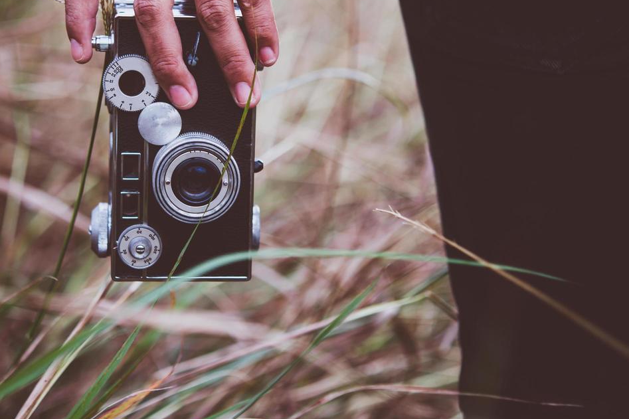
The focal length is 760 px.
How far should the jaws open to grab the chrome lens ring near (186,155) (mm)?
42 millimetres

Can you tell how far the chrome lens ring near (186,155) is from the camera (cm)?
35.3 centimetres

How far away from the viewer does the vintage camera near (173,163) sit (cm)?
35.5 centimetres

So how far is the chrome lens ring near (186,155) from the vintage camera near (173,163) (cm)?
0.7 centimetres

